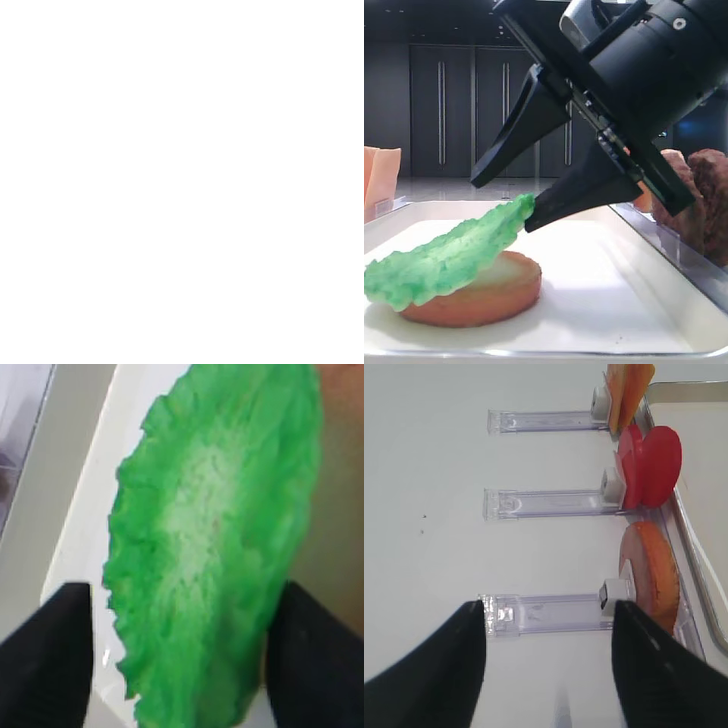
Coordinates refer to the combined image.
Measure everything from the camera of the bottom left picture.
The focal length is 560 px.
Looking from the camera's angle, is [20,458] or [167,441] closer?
[167,441]

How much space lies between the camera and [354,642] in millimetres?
93

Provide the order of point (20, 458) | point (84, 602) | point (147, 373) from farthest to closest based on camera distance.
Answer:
point (20, 458) → point (147, 373) → point (84, 602)

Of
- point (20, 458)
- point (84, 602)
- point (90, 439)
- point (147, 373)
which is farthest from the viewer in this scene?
point (20, 458)

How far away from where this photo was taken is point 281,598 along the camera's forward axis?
111 mm

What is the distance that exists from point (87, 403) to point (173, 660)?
0.148 m

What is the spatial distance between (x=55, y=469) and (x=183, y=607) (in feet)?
0.463

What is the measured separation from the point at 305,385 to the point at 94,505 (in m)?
0.152

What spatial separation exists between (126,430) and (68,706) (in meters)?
0.152

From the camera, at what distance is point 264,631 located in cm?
11.5

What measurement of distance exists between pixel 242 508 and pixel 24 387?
0.697ft

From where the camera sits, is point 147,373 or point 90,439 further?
point 90,439

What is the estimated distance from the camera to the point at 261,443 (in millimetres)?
113

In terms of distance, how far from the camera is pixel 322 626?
97 millimetres

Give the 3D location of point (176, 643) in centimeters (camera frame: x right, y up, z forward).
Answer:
(-0.1, -2.1, 12.3)

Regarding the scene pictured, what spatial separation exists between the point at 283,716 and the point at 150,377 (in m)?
0.155

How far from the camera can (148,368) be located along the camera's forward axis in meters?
0.224

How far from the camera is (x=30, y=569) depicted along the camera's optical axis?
25.8 centimetres

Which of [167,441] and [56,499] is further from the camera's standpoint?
[56,499]

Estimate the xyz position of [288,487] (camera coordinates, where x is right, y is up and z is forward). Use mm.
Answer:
(21, 11, 109)

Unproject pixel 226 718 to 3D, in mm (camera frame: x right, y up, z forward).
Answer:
(9, -35, 119)

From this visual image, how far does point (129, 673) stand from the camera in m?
0.134

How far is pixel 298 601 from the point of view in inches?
4.20
